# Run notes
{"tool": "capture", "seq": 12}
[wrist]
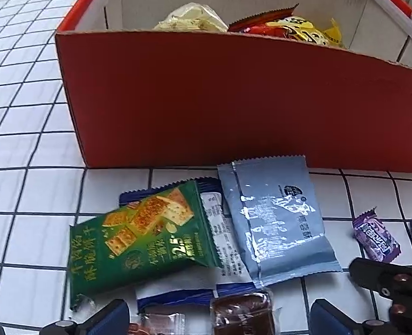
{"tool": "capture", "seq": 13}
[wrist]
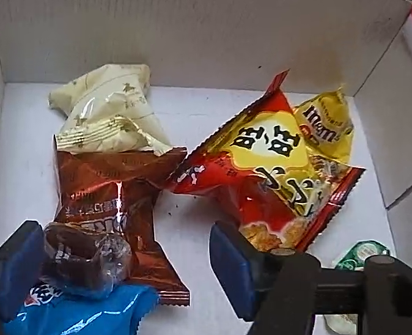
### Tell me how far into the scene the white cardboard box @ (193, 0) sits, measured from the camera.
25.9 cm

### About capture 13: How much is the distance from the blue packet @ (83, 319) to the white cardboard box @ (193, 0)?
18.6 cm

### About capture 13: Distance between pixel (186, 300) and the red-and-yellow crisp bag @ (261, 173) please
7.5 cm

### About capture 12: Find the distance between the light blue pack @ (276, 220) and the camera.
19.4 cm

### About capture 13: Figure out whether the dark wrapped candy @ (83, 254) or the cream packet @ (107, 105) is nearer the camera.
the dark wrapped candy

